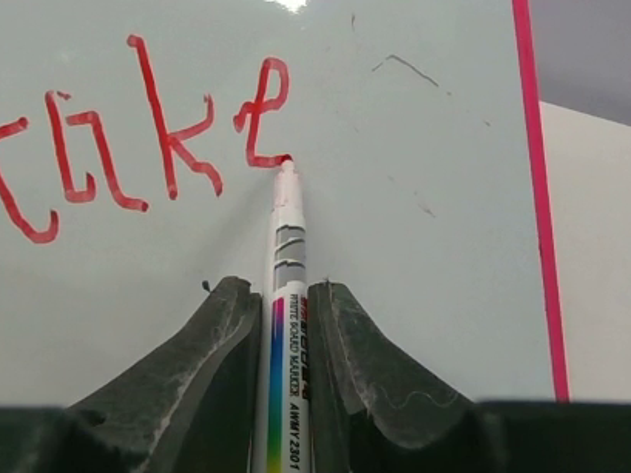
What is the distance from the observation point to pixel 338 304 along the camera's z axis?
12.3 cm

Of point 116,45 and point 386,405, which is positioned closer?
point 386,405

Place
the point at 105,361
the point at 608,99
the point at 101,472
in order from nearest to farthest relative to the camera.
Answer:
the point at 101,472 → the point at 105,361 → the point at 608,99

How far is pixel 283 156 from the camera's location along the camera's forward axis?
0.617 ft

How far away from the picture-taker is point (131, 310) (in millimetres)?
193

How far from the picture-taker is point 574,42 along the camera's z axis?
1.465 ft

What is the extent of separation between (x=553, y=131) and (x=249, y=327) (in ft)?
1.296

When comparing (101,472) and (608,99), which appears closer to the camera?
(101,472)

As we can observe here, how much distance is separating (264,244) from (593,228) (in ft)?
0.946

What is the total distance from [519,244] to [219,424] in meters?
0.155

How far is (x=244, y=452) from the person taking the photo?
10.4 centimetres

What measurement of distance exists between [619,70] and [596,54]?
0.065 ft

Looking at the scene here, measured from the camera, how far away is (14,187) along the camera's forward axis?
17.5 centimetres

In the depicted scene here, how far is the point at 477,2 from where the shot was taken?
0.617 ft

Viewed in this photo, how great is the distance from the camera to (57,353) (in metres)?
0.190

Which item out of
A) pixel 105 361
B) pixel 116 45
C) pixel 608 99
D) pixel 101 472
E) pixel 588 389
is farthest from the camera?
pixel 608 99

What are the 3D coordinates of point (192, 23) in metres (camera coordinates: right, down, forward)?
(-0.033, -0.056, 0.175)

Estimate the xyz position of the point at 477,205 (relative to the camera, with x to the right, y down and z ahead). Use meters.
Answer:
(0.048, -0.009, 0.201)

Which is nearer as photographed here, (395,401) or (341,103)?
(395,401)

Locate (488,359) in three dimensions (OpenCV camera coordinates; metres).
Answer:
(0.054, 0.039, 0.214)

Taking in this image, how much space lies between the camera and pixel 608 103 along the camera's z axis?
476mm

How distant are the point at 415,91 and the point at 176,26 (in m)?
0.069

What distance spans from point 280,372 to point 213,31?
0.098 m
